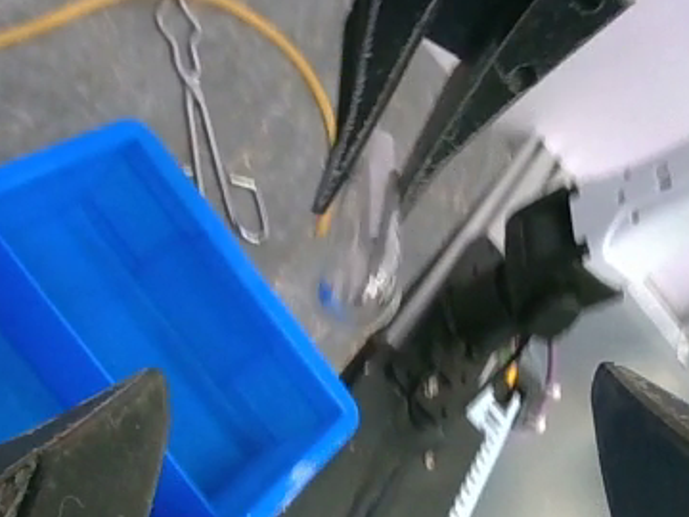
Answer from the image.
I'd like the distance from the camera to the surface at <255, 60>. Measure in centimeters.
59.7 cm
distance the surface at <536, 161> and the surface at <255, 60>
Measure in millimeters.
350 mm
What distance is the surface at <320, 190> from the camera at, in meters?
0.260 m
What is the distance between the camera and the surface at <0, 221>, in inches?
14.6 in
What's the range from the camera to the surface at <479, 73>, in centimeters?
22.7 cm
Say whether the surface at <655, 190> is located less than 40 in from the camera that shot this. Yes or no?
yes
